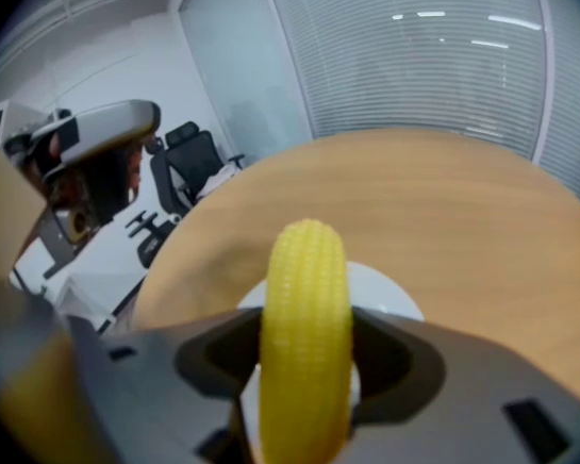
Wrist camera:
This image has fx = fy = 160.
**Question:** Guess how far the yellow corn cob at (305, 345) is from the lens. Report lengths in millimeters.
**Answer:** 70 millimeters

**Question:** How far away does the plate at (394, 293) sit from the point where this was shot, in millimeters?
**Answer:** 96 millimeters

**Question:** How far into the scene is the point at (388, 222), counting from the camera, in millimeters?
**Answer:** 160 millimeters

**Question:** In terms of distance from the camera, does the point at (225, 254) exceed the point at (291, 115)? Write 1 for yes and 0 for no.
**Answer:** 0

**Question:** Guess how far the point at (268, 230) is from the lens. Report lengths in millimeters.
**Answer:** 220 millimeters

**Question:** The point at (326, 366) and the point at (208, 212): which of them is farther from the lens?
**Answer:** The point at (208, 212)

**Question:** How far does the camera sit from the point at (328, 371), in millimeters?
**Answer:** 66 millimeters

**Question:** The plate at (394, 293) from the yellow corn cob at (305, 345), distance, in millimeters?
**Answer:** 72 millimeters

